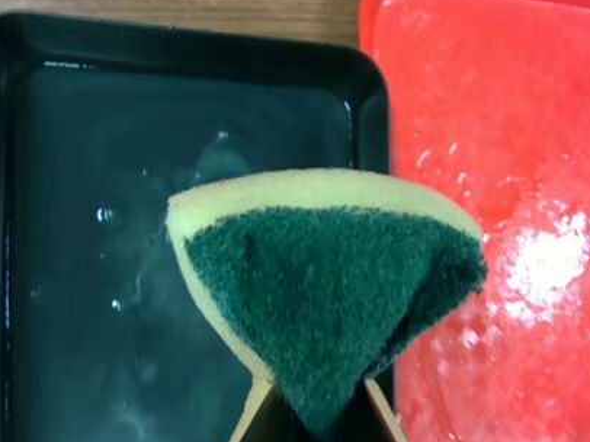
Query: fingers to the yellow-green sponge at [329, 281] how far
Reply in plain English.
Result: Measured from the fingertips, the yellow-green sponge at [329, 281] is 31 millimetres away.
